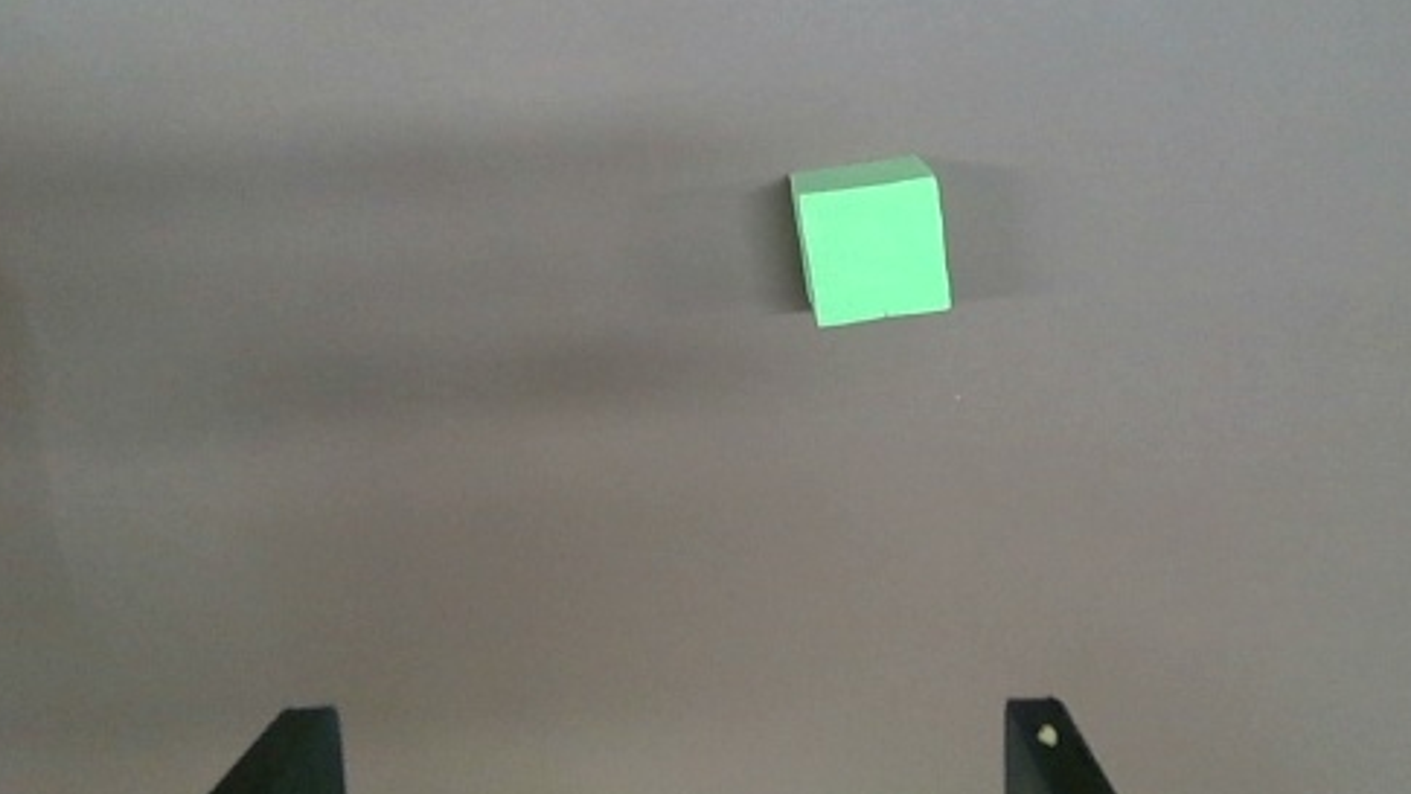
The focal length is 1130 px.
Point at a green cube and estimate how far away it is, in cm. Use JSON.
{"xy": [871, 228], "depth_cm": 48.2}
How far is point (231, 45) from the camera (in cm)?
51.7
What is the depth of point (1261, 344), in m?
0.554
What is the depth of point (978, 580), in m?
0.594
